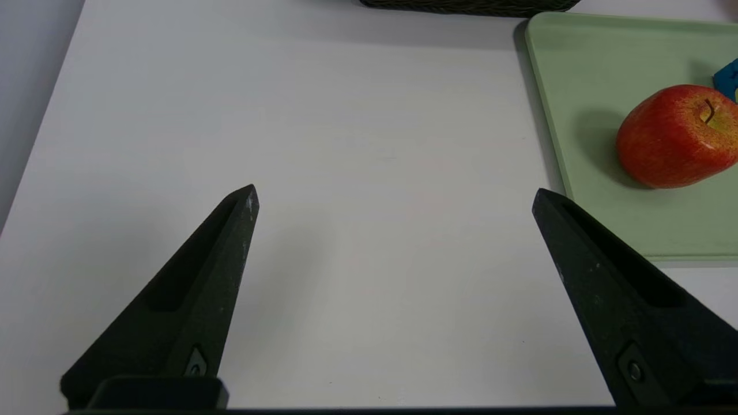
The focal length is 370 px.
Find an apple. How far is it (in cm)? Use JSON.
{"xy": [677, 136], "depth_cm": 26.7}
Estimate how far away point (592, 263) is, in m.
0.092
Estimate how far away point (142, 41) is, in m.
0.334
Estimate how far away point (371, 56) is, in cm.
34.9
